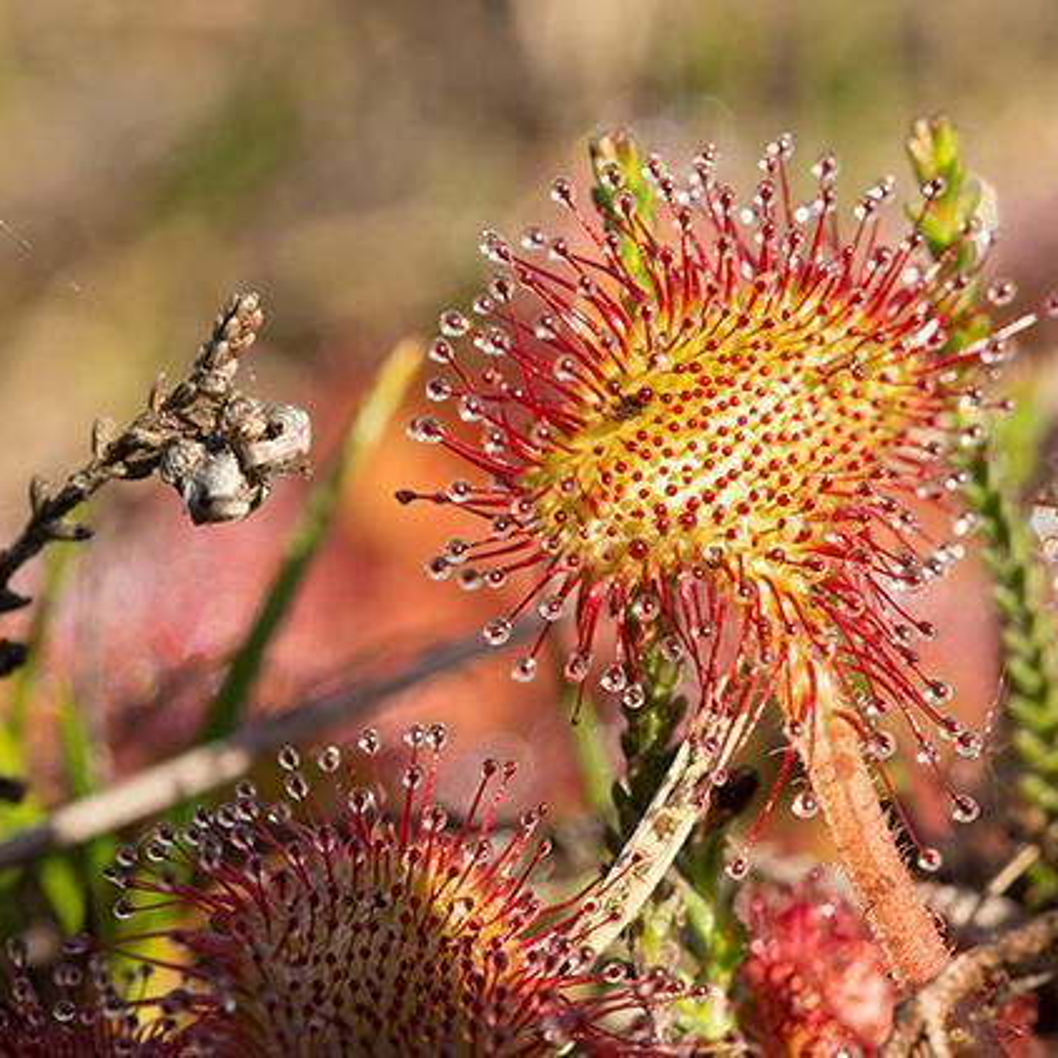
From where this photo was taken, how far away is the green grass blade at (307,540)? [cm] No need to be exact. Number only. 7
